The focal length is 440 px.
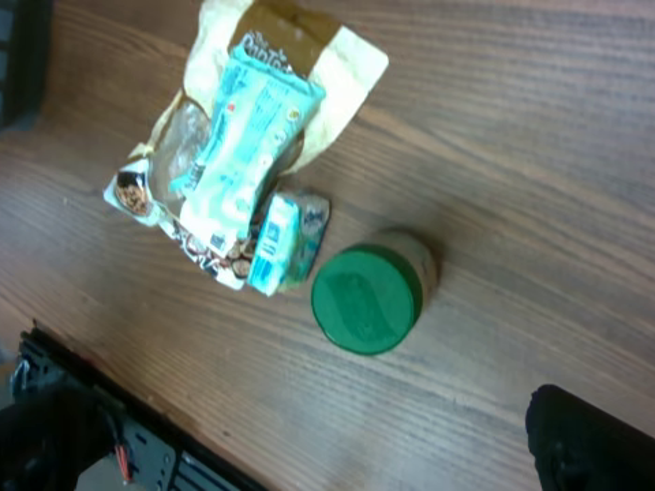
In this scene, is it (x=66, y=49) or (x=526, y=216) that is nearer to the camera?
(x=526, y=216)

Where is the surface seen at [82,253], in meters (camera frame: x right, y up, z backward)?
(-0.269, -0.008, -0.476)

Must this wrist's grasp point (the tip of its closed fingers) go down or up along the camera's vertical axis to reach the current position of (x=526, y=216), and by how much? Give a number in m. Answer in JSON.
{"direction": "up", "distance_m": 0.054}

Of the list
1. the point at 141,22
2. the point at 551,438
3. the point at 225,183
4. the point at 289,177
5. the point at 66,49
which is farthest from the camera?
the point at 66,49

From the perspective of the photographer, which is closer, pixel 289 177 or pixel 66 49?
pixel 289 177

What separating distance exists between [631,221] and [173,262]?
37.2 cm

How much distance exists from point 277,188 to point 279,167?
3.1cm

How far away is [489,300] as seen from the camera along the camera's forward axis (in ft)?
1.04

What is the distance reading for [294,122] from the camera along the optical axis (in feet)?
1.04

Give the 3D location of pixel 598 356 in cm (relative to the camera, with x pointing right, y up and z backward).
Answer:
(18.0, -7.4, -29.7)

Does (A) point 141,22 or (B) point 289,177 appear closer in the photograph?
(B) point 289,177

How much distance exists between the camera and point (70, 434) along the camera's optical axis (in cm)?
8.9

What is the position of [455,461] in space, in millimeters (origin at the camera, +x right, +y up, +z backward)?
(100, -170, -349)

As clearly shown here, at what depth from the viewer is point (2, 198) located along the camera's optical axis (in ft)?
1.70

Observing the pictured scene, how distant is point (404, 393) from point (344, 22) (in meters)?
0.29

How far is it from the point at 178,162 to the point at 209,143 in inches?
1.69

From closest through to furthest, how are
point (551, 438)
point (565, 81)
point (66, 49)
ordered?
point (551, 438) < point (565, 81) < point (66, 49)

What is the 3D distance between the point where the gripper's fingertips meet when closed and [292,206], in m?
0.22

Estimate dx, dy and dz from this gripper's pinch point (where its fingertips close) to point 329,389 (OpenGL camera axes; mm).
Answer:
(4, -90, -288)

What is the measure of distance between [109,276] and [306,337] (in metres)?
0.23

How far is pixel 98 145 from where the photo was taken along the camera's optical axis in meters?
0.44

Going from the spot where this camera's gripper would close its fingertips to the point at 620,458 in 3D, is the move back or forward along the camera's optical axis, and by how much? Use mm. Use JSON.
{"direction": "back", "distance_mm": 26}

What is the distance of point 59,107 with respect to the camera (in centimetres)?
45.2

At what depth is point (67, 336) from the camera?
51.1 cm

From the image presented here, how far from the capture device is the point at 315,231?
34.2 centimetres

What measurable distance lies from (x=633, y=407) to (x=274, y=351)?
27.1 cm

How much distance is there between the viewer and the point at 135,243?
443 mm
